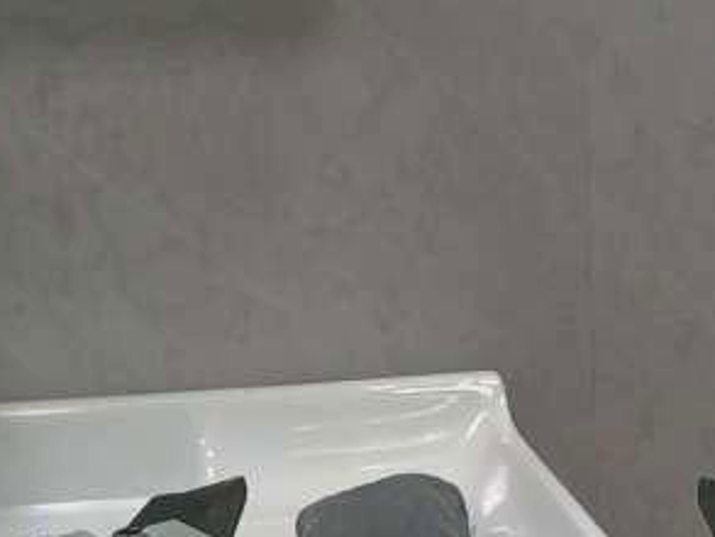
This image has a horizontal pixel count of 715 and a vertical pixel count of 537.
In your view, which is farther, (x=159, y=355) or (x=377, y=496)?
(x=159, y=355)

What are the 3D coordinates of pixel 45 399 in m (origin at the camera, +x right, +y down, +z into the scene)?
(-0.221, 0.094, 0.692)

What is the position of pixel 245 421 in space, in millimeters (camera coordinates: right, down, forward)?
(-78, 108, 677)

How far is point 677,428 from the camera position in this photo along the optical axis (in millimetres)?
735

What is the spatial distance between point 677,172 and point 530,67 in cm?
14.0

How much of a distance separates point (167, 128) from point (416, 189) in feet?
0.598

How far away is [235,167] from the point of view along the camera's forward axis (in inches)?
27.09

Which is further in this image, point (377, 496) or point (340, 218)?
point (340, 218)

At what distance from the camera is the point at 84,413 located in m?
0.674

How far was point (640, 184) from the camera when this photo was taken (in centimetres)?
71.3

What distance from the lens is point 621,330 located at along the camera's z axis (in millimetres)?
723

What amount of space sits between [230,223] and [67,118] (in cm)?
13.3

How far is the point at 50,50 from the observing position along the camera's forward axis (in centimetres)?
67.0

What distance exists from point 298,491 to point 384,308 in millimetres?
148

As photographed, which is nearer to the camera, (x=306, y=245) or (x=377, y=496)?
(x=377, y=496)

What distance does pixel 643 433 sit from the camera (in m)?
0.733

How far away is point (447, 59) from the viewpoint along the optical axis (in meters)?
0.693
